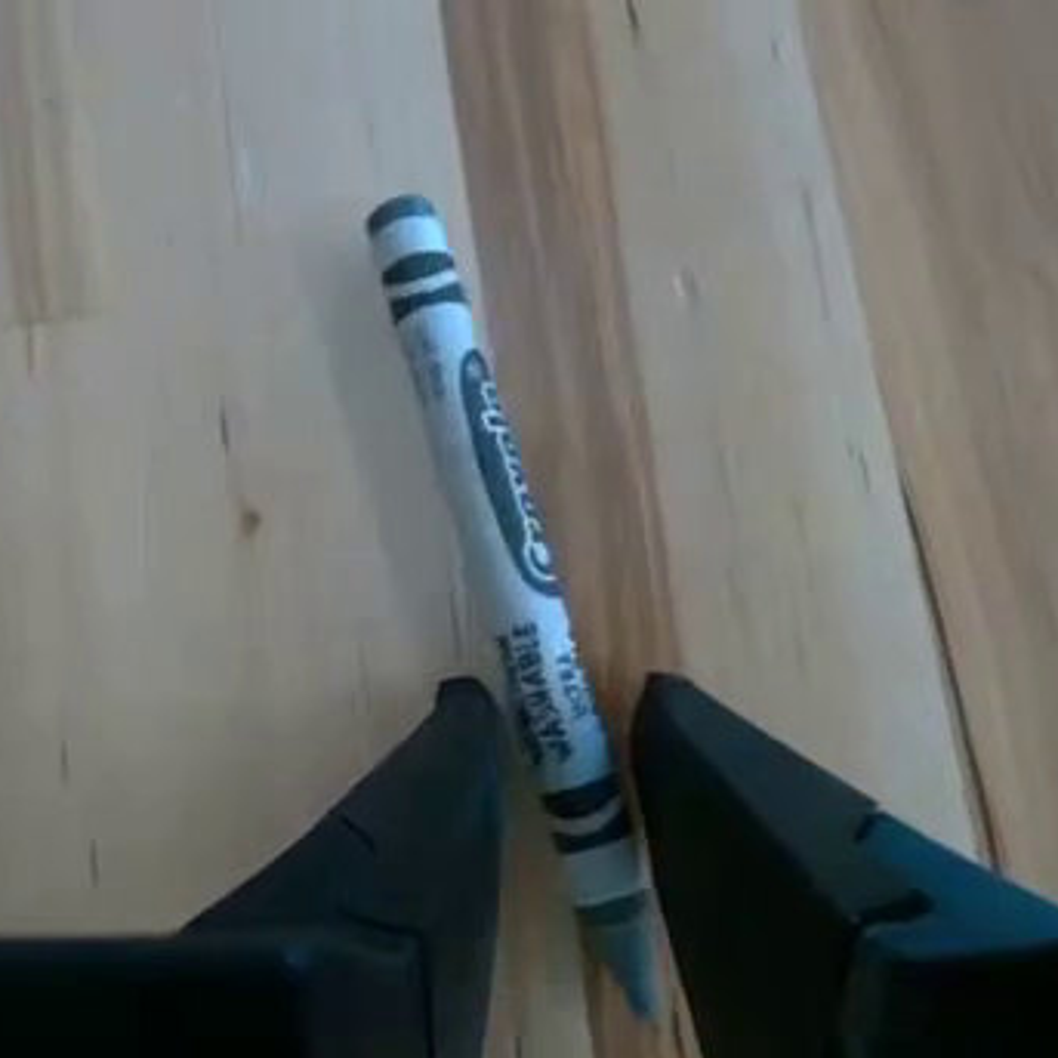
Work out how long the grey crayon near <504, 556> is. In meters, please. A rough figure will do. 0.09 meters
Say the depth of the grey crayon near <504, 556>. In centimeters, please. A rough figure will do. 11 centimeters
